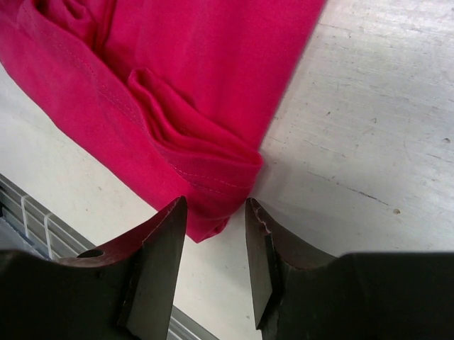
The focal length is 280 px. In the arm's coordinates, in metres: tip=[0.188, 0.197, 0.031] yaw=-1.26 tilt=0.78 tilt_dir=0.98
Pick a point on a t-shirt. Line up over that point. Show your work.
T-shirt: at (213, 71)
Going straight down, the gripper lands at: (215, 205)
Error right in the picture ≈ -0.003 m
Error up in the picture ≈ 0.068 m
Picture right, in the arm's axes = (cos(yaw), sin(yaw)) = (cos(-1.26), sin(-1.26)) = (0.306, -0.952)
Picture up, in the arm's axes = (-sin(yaw), cos(yaw)) = (0.952, 0.306)
Move = error right · picture right + error up · picture up = -0.003 · (0.306, -0.952) + 0.068 · (0.952, 0.306) = (0.064, 0.024) m
Goal = tip + move = (0.188, 0.197) + (0.064, 0.024) = (0.252, 0.221) m
Distance to move = √(0.064² + 0.024²) = 0.068 m
Already lined up (within 0.02 m)? 0.068 ≥ 0.02, so no
